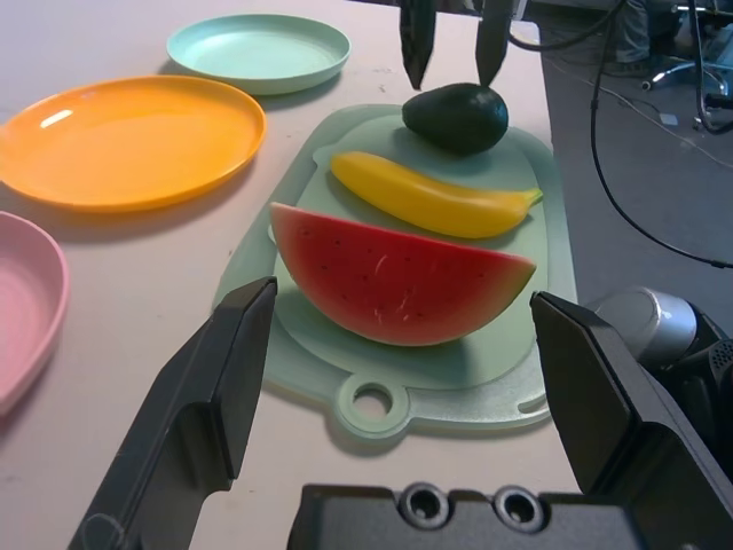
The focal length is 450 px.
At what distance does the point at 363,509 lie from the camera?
59 mm

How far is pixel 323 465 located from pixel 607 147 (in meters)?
2.258

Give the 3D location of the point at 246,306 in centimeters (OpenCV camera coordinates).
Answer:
(-2.8, 0.7, 10.4)

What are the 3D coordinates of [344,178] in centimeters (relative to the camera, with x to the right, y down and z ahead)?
(-1.7, -7.5, 34.2)

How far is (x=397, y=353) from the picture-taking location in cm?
23.9

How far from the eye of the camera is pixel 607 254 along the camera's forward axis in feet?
5.011

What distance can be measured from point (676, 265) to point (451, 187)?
152.7cm

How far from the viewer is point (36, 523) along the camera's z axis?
18.3 centimetres

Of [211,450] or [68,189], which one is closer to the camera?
[211,450]

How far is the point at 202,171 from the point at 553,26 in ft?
11.273

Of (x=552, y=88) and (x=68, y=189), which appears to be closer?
(x=68, y=189)

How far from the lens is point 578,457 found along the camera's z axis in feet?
0.316

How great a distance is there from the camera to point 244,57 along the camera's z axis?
517 mm

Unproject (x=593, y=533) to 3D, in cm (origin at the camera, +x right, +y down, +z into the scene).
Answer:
(2.9, 3.2, 5.7)

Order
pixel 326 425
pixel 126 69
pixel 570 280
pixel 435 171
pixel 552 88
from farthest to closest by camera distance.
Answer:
pixel 552 88, pixel 126 69, pixel 435 171, pixel 570 280, pixel 326 425

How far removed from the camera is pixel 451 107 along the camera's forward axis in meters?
0.373

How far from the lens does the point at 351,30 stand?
24.47 inches

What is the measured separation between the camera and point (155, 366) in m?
0.234

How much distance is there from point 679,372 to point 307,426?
1.088 feet

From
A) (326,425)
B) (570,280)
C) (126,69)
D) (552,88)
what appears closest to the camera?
(326,425)

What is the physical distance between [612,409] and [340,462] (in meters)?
0.144

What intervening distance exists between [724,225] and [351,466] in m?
1.981

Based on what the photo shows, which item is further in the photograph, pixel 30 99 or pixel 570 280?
pixel 30 99
